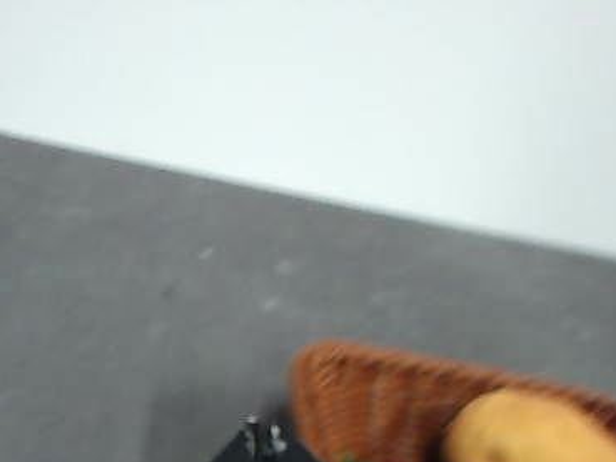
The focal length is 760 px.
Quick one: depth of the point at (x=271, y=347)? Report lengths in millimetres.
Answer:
498 millimetres
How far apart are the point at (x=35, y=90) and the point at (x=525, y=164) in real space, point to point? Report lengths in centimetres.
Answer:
50.3 centimetres
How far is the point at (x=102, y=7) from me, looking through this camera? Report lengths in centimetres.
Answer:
69.9 centimetres
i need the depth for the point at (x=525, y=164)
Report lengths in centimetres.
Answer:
82.7 centimetres
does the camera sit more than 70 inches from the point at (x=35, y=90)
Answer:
no
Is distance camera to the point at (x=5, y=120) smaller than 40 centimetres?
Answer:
no
